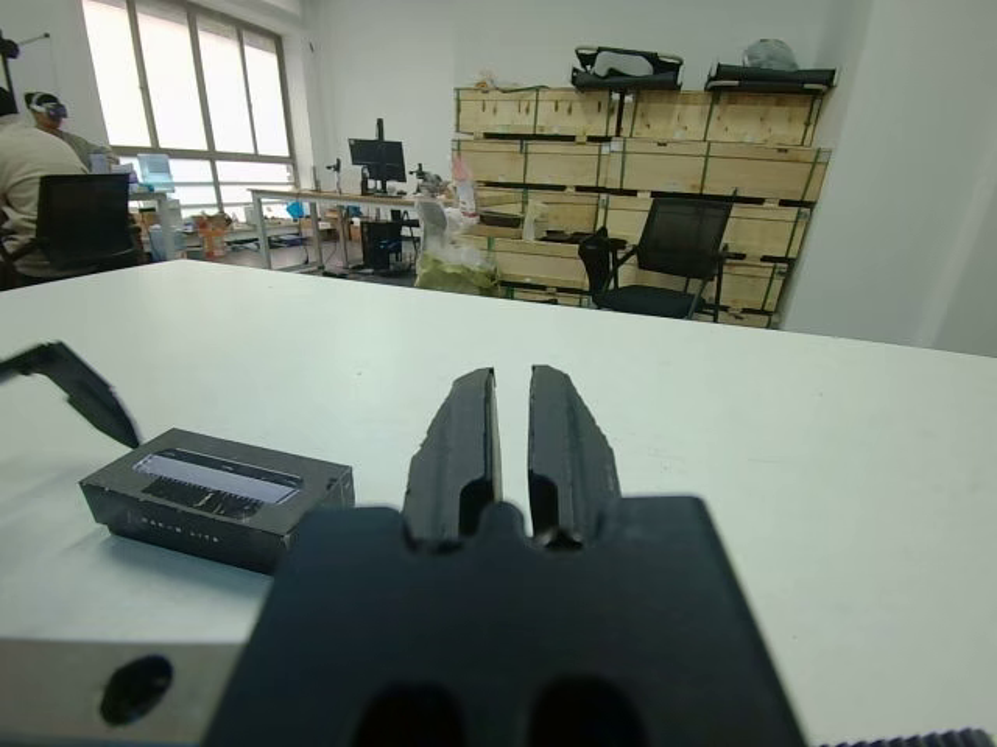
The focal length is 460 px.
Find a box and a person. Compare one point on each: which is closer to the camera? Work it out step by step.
Box: at (218, 497), depth ≈ 21.5 cm
Person: at (39, 157), depth ≈ 185.5 cm
Comparison: 21.5 < 185.5
Answer: box
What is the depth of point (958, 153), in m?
1.881
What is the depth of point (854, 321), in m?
2.236
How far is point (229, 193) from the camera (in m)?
4.626
